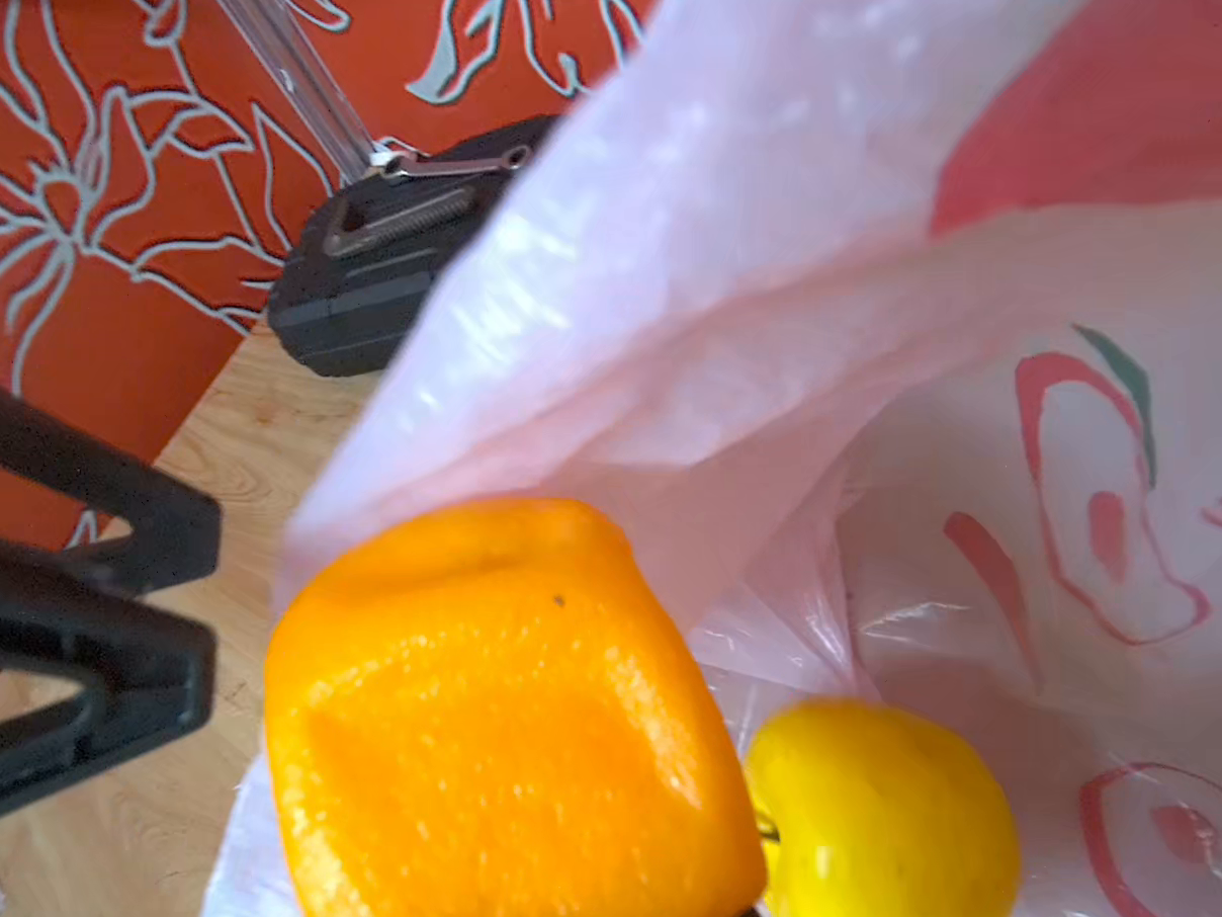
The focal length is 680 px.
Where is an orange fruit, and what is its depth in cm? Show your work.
Pixel: (517, 818)
Endpoints: (294, 877), (710, 696)
Span in pixels = √((710 − 294)² + (877 − 696)²) = 454 px
Real span ≈ 4.7 cm
Distance = focal length × real span / span in pixels = 680 × 4.7 / 454 = 7.0 cm
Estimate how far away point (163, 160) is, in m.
0.604
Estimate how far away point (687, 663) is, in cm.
7.8
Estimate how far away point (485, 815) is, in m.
0.071
